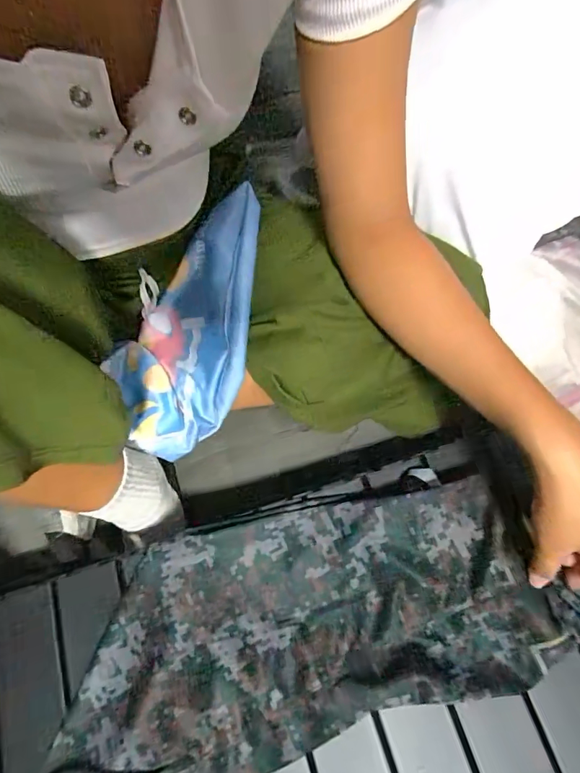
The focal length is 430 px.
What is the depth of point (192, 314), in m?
0.41
